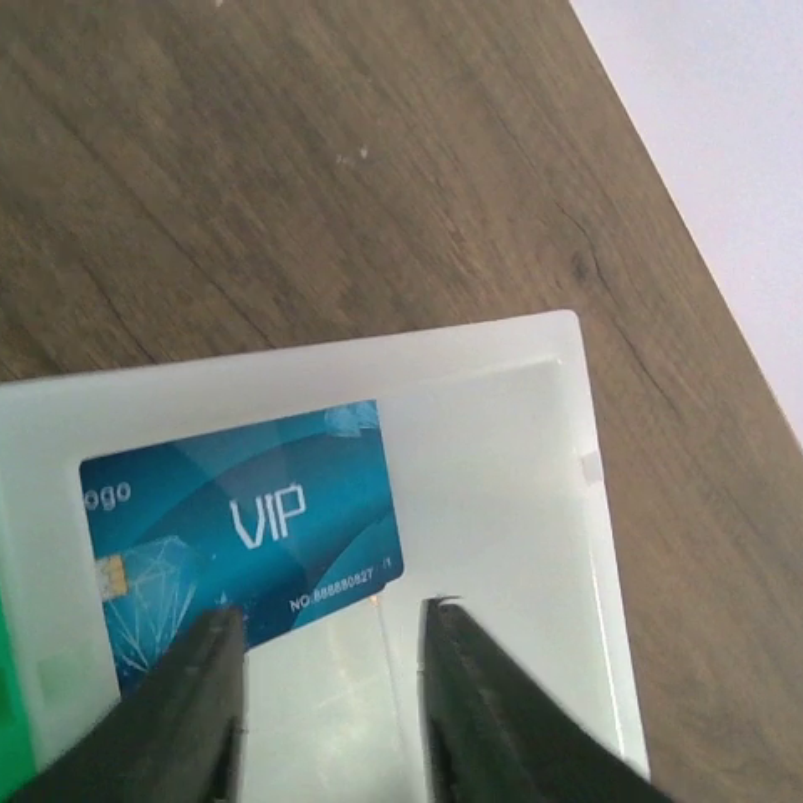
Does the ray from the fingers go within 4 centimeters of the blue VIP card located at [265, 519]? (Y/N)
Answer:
Y
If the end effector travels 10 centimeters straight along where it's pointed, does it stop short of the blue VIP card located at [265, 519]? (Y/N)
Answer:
N
